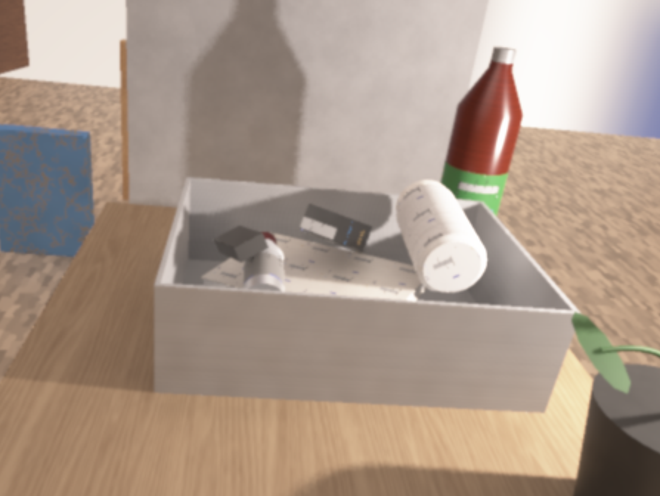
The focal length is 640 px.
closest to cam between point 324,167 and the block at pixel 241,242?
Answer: The block at pixel 241,242
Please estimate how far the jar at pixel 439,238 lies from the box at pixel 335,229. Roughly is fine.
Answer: 113 millimeters
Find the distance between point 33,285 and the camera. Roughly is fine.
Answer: 2139 millimeters
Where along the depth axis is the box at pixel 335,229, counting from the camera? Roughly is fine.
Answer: 710 millimeters
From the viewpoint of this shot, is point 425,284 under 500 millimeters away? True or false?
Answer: False
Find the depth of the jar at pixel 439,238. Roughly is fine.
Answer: 680 millimeters
